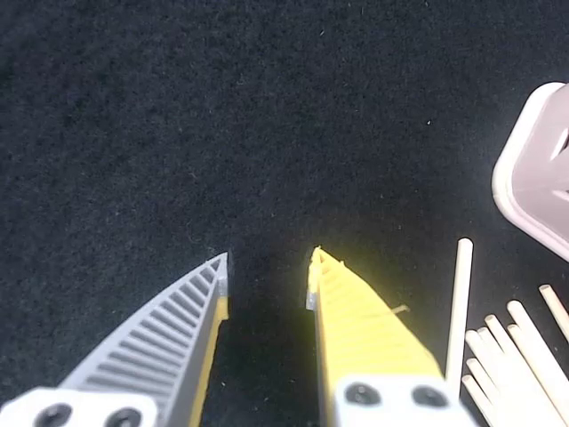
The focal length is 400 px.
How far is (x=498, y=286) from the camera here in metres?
0.17

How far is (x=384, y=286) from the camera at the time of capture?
15.9 cm

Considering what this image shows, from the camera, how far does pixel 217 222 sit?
15.1cm

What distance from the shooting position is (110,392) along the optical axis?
7.4cm

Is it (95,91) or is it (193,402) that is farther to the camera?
(95,91)

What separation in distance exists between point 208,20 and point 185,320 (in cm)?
12.0

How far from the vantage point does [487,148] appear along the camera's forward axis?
0.576ft

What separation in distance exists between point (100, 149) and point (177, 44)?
50 millimetres

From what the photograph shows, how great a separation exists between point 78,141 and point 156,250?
0.158ft

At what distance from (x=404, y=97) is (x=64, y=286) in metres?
0.15

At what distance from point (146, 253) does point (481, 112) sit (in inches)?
5.97

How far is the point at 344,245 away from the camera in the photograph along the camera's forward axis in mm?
159

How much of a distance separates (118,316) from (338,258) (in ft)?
0.27

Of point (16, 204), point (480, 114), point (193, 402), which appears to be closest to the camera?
point (193, 402)

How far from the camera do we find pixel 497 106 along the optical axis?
0.18 m

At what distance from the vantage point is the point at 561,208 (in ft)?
0.51

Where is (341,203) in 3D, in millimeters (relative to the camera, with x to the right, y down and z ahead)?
(27, -2, 161)

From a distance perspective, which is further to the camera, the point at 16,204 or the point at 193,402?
the point at 16,204

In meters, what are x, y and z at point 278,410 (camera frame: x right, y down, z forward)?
(0.001, 0.073, 0.146)

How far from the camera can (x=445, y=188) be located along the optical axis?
0.17 metres

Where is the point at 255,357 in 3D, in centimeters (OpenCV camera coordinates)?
(-0.7, 5.4, 14.7)

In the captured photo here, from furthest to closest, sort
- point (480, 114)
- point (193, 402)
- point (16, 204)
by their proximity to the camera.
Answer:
point (480, 114)
point (16, 204)
point (193, 402)

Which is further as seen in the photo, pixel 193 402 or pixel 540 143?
pixel 540 143
